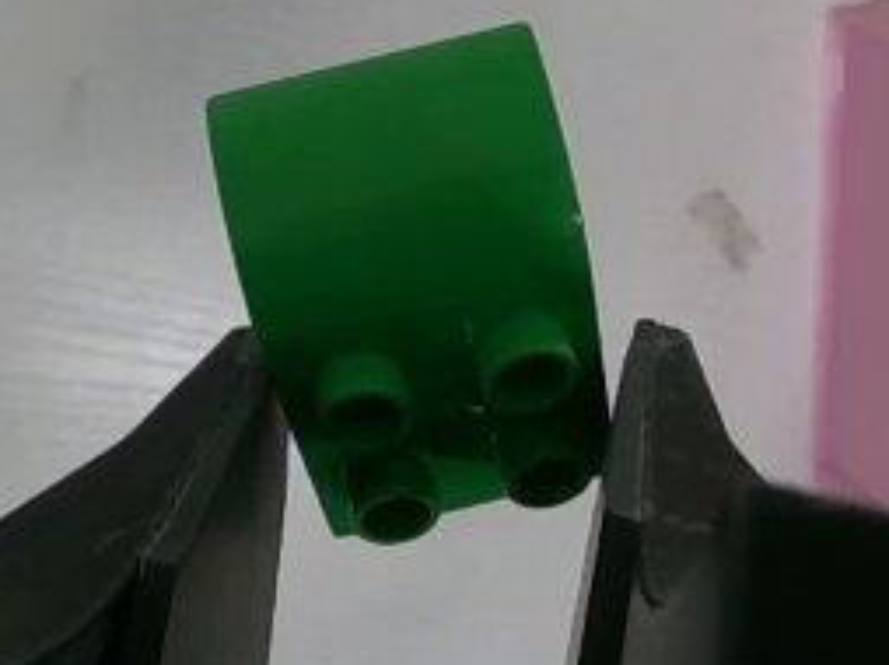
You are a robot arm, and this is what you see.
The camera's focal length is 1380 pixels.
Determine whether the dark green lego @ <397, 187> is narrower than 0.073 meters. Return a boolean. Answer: true
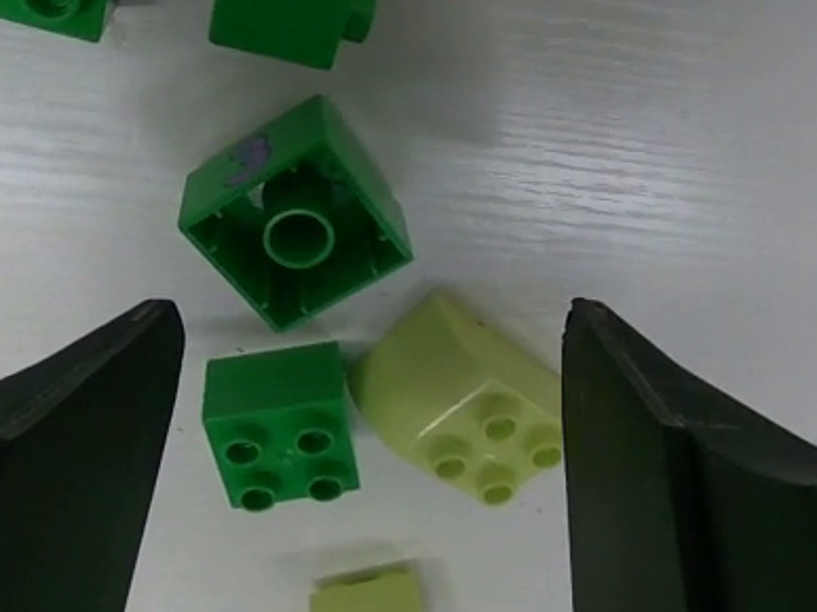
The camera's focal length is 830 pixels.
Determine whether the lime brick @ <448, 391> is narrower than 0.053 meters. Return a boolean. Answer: true
